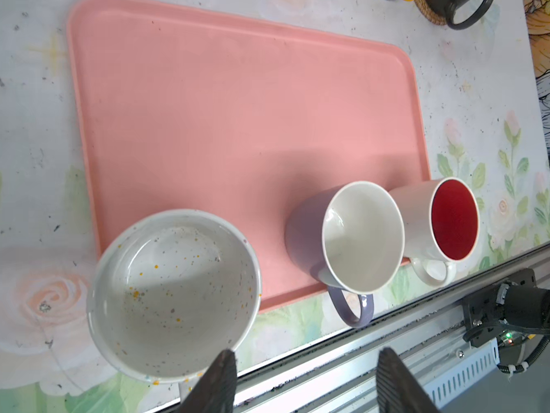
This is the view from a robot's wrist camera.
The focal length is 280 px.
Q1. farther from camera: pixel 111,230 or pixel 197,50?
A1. pixel 197,50

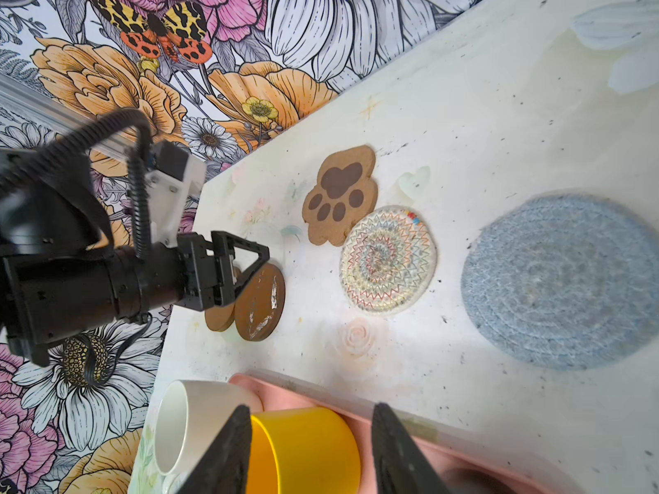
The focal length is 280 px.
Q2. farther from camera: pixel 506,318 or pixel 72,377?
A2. pixel 72,377

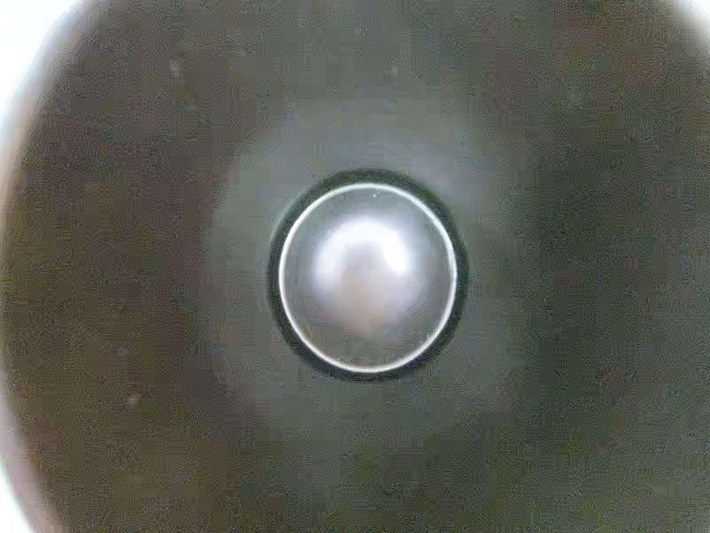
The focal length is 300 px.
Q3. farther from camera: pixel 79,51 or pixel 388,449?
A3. pixel 388,449

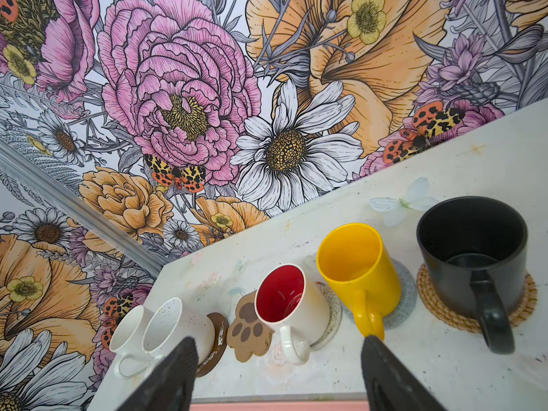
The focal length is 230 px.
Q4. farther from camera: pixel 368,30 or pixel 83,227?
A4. pixel 83,227

